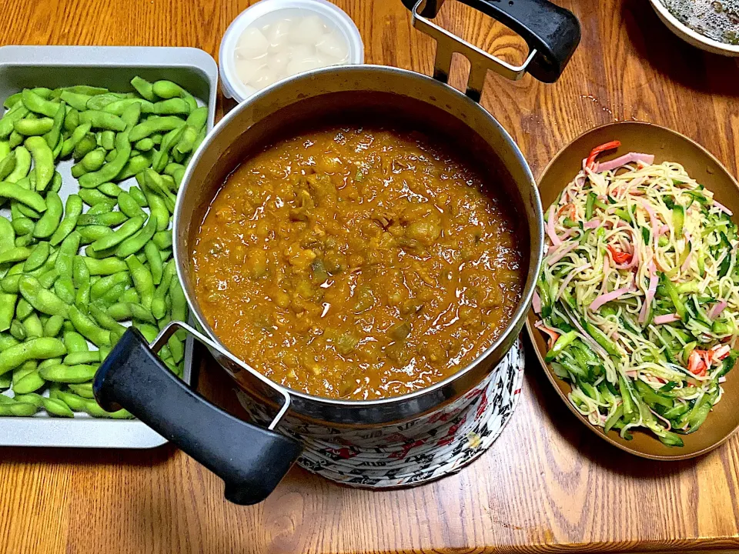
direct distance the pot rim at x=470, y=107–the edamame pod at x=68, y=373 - 35.1 cm
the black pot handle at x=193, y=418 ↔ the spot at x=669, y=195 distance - 46.0 cm
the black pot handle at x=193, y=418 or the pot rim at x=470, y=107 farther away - the pot rim
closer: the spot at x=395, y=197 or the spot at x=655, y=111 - the spot at x=395, y=197
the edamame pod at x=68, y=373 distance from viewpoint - 67.7 cm
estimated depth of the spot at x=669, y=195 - 76.0 cm
